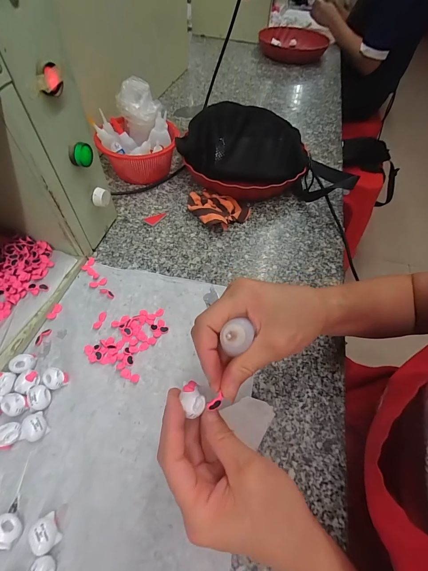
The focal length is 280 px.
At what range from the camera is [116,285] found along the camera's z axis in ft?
1.35

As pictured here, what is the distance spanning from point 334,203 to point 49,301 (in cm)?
51.5

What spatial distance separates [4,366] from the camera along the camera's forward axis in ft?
1.06

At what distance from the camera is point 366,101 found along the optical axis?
114.2cm

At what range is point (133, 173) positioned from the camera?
518 mm

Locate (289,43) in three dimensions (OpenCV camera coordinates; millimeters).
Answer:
(275, -881, 1018)

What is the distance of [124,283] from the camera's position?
413 millimetres

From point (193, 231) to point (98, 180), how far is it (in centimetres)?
16.3

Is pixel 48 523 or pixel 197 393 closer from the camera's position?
pixel 197 393

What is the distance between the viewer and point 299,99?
790 millimetres

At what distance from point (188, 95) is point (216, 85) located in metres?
0.11

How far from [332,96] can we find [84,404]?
988 mm

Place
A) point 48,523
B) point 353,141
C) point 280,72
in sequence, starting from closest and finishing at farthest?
1. point 48,523
2. point 280,72
3. point 353,141

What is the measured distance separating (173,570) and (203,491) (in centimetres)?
13.6

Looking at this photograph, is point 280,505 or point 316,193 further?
point 316,193

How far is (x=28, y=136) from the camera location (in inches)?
11.15

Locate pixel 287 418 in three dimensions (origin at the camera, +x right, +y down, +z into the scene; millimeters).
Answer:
(84, 152, 318)

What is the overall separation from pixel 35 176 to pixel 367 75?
1258mm

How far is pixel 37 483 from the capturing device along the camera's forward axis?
274 mm

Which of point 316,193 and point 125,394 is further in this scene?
point 316,193

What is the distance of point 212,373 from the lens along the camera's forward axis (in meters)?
0.20

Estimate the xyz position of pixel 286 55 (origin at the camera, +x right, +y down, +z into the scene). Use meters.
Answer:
(0.234, -0.745, 0.908)

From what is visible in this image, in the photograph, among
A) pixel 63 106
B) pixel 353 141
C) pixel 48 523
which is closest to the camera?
pixel 48 523
